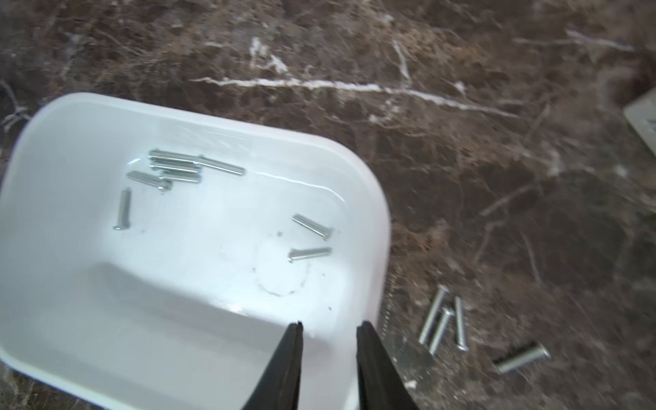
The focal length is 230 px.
How distant is the screw at (124, 205) from the gripper fingertips?
A. 467 mm
B. 101 mm
C. 217 mm
D. 47 mm

C.

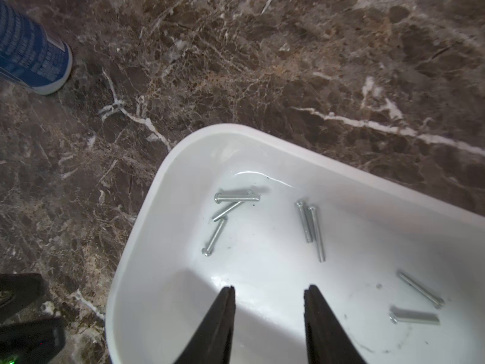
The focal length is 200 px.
How distant is the screw at (206, 251) from the gripper fingertips?
A. 99 mm
B. 46 mm

A.

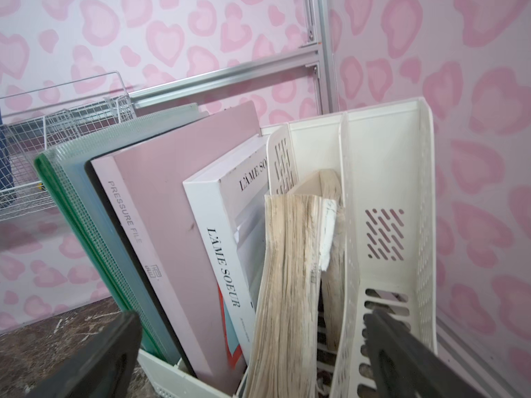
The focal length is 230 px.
How distant is the storage box at (374, 142) from the gripper fingertips?
A. 157 mm
B. 87 mm
C. 282 mm
D. 49 mm

C.

